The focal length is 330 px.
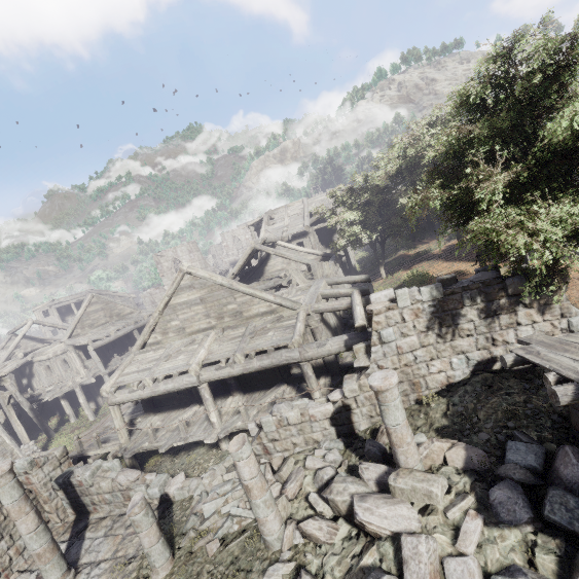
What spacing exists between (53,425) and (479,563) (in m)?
31.4

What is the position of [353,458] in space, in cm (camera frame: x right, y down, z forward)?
(173, 459, 873)

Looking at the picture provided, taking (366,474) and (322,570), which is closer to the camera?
(322,570)

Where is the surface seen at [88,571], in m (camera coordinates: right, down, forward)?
(-5.90, 8.31, 9.55)

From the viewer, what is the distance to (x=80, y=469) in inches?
467

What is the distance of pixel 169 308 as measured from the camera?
15.1 m

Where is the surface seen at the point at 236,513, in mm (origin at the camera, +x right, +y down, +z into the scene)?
(-1438, 6052, 8690)

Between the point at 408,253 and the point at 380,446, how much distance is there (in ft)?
82.4

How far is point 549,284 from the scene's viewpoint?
7783 mm

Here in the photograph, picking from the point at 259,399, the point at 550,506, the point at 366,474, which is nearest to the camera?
the point at 550,506

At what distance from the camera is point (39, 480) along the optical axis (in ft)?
38.1

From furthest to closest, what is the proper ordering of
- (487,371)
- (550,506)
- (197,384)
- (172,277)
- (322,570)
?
(172,277)
(197,384)
(487,371)
(322,570)
(550,506)

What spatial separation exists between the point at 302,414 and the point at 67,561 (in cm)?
806

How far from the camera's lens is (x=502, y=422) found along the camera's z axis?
706 centimetres

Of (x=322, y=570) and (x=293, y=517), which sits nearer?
(x=322, y=570)

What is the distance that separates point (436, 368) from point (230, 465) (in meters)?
7.41

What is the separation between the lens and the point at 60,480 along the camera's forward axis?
38.7 ft

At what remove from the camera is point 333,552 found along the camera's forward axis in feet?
21.4

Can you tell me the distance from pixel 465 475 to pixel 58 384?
3086cm

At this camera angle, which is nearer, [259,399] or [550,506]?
[550,506]

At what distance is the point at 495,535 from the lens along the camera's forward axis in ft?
17.0

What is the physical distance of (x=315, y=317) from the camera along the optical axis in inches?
538

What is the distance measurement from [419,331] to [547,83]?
19.5 ft
